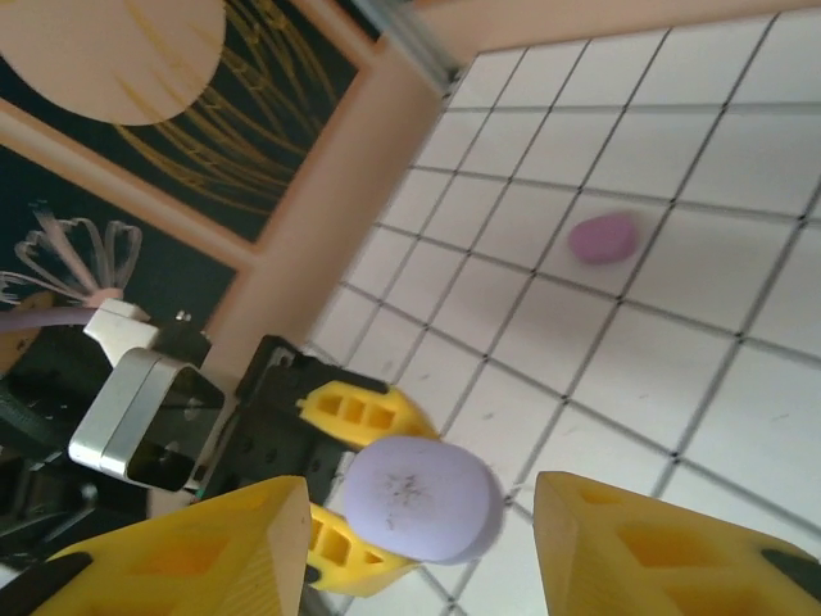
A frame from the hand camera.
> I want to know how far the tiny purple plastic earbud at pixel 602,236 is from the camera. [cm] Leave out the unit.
45.5
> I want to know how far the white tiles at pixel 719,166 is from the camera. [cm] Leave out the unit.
43.4
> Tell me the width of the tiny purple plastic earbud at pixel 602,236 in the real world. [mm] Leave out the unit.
63
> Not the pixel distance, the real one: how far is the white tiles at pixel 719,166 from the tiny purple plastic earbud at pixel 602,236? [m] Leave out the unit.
0.112
